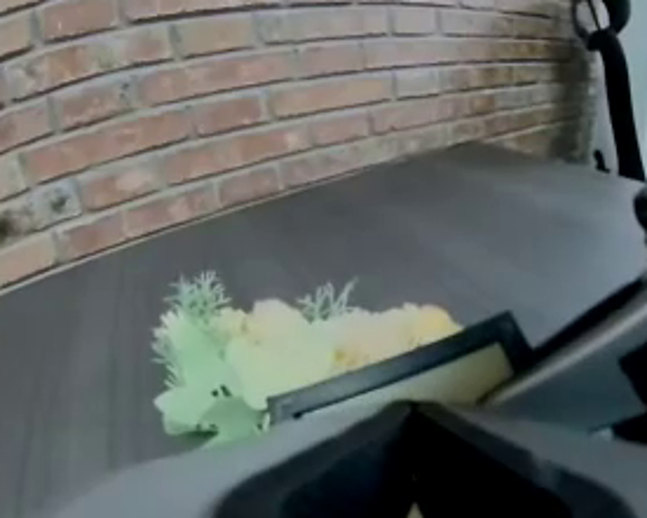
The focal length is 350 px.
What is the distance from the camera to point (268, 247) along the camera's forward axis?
0.44 m

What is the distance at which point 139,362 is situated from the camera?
0.30 meters

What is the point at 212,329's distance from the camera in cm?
22.0

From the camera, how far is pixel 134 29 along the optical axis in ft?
1.33

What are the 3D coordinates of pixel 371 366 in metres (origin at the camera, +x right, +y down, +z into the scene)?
(0.018, 0.044, 0.140)

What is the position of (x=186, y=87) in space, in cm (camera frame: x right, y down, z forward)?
(-20.2, -23.7, 46.7)

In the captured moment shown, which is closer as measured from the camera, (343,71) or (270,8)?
(270,8)

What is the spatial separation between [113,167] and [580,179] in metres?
0.71

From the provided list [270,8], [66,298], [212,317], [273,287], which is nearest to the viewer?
[212,317]

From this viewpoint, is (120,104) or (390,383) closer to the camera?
(390,383)

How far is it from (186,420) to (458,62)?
742mm

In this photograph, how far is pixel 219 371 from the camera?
0.20m

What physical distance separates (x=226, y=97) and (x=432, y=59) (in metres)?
0.40

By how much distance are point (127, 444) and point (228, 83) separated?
46.3 centimetres

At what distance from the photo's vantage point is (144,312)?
364 millimetres

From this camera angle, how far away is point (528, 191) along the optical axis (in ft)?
1.48

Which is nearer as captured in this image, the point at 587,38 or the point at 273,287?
the point at 273,287

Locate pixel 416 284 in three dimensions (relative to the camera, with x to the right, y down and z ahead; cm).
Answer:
(8.7, 2.5, 32.6)

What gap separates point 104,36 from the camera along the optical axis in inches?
15.56

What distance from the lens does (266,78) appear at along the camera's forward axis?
1.657 feet

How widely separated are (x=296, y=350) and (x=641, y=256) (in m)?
0.36

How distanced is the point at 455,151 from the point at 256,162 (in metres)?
0.40

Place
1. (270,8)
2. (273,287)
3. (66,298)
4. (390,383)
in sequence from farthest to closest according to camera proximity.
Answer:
(270,8) > (66,298) > (273,287) > (390,383)
